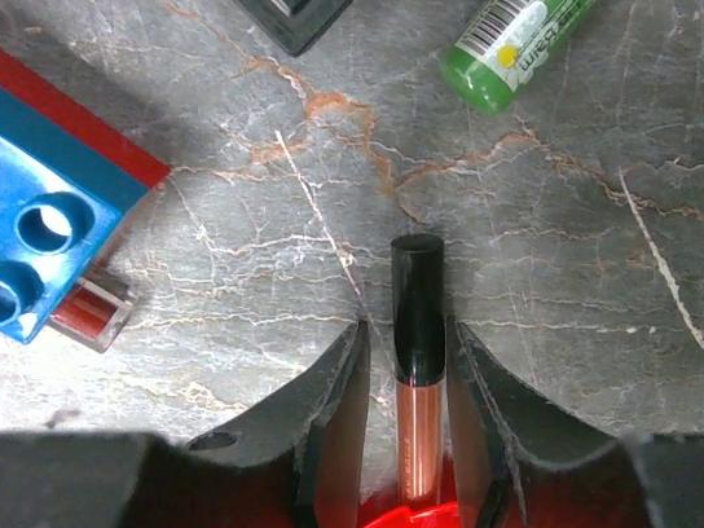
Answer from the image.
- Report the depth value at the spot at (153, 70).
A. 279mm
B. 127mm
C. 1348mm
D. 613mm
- B
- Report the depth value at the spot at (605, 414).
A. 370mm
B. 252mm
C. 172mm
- C
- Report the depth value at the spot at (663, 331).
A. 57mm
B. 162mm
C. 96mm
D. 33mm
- B
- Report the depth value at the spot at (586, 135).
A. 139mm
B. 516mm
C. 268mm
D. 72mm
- A
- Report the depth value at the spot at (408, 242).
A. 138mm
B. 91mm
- A
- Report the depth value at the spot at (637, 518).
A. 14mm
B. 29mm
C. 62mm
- B
